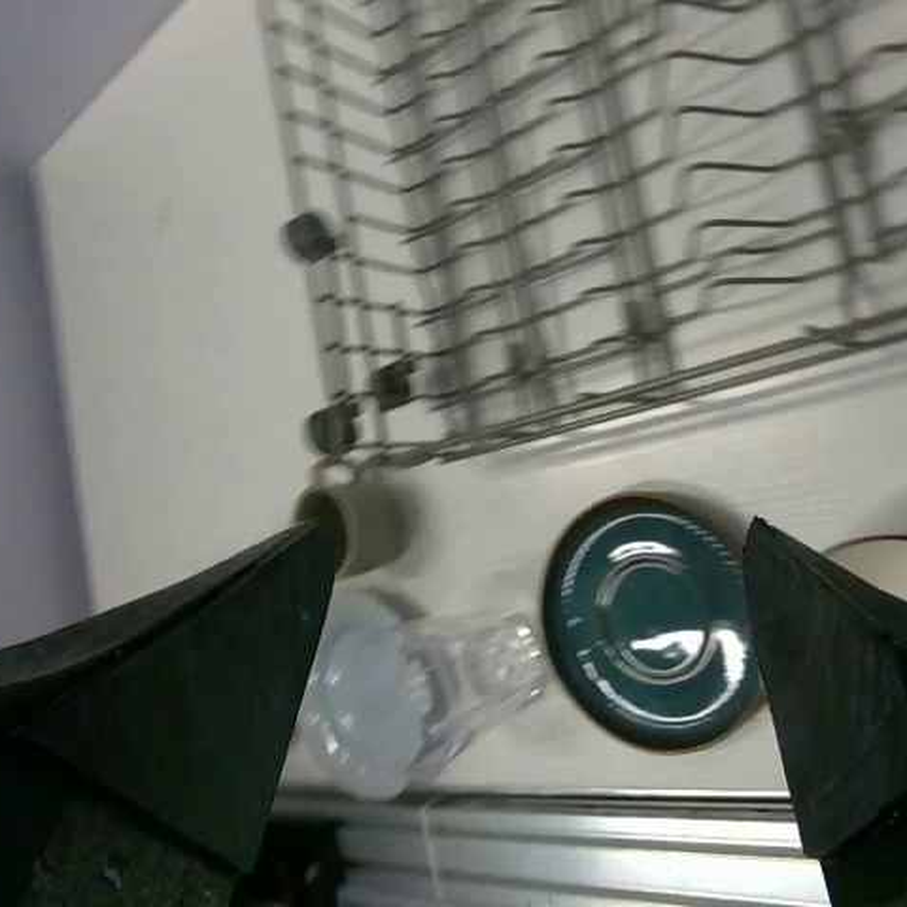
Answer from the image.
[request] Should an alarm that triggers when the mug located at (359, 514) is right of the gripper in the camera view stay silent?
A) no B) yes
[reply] B
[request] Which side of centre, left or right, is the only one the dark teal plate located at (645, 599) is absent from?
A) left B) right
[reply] A
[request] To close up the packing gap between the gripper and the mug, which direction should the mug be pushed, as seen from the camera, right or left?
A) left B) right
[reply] B
